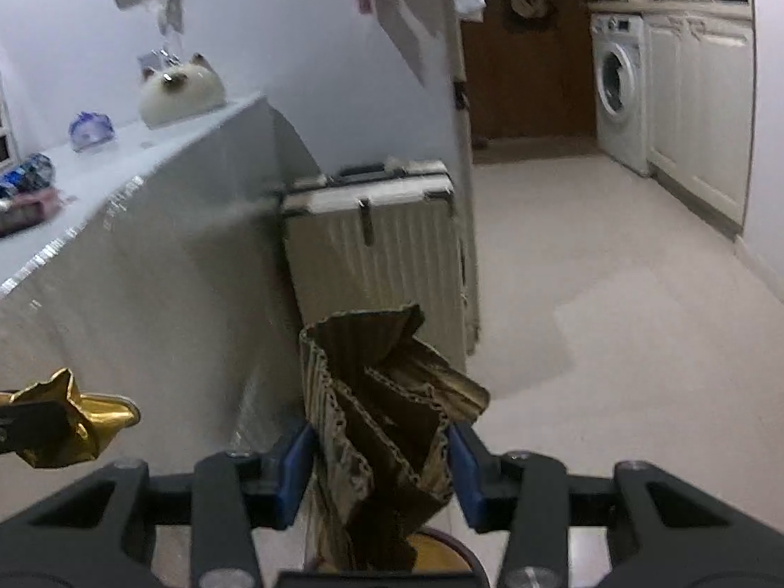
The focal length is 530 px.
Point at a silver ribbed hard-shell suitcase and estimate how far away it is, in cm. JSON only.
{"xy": [371, 239], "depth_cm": 99.9}
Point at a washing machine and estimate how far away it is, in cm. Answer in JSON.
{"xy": [617, 36], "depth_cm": 226.3}
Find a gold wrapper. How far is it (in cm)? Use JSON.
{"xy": [98, 416], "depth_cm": 19.1}
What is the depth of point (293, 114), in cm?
109.8
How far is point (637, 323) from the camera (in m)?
1.394
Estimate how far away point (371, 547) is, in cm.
12.7
